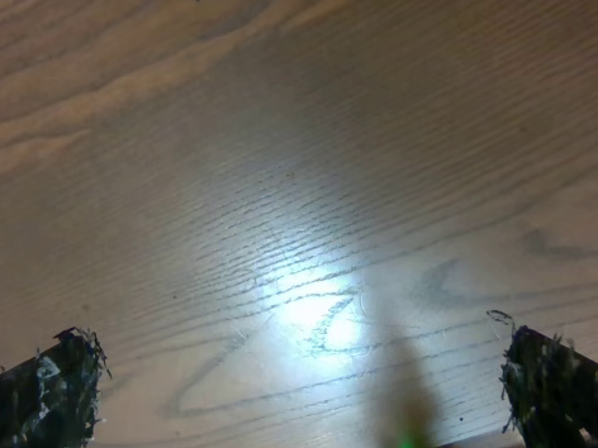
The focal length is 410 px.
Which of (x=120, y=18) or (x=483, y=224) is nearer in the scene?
(x=120, y=18)

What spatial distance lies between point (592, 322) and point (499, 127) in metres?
0.166

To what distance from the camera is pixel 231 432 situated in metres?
0.352

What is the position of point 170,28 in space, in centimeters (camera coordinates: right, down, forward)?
(-7.6, -11.6, 24.1)

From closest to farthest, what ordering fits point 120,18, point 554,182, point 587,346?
point 120,18, point 554,182, point 587,346

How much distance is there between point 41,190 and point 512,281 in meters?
0.336

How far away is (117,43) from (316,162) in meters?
0.141

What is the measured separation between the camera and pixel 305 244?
0.945 ft

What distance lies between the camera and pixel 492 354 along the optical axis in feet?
1.032

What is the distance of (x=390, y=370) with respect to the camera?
1.060 ft

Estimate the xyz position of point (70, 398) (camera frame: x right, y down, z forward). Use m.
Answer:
(-0.048, 0.037, 0.085)

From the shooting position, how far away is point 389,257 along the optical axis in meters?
0.289

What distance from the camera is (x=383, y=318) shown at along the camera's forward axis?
0.307 metres

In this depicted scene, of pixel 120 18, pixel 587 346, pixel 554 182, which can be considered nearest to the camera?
pixel 120 18

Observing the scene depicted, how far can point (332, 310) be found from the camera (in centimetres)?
30.6

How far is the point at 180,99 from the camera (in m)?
0.256

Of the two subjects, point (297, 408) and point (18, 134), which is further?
point (297, 408)

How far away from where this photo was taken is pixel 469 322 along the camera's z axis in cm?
30.5

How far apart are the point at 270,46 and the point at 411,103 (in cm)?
9.2

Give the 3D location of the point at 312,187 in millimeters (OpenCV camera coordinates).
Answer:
(9, -24, 273)

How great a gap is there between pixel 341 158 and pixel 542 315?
0.621ft

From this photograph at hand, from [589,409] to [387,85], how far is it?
0.214 m

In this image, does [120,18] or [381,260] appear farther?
[381,260]
